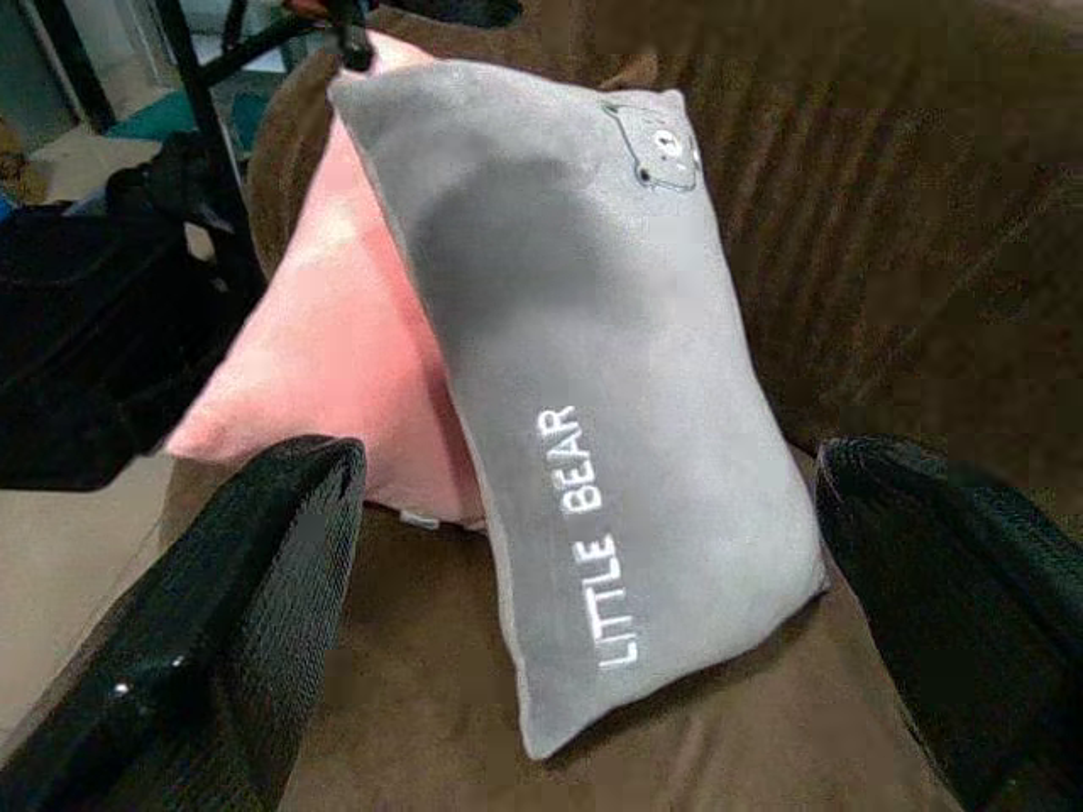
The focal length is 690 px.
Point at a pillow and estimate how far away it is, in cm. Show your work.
Position in the image: (648, 511)
Endpoints: (502, 70), (683, 674)
Size in pixels = √((683 − 502)² + (674 − 70)²) = 631 px
Physical size ≈ 31.6 cm
Distance = focal length × physical size / size in pixels = 690 × 31.6 / 631 = 34.6 cm
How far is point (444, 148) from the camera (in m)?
0.323
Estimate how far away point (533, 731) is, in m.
0.358
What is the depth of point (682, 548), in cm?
33.1
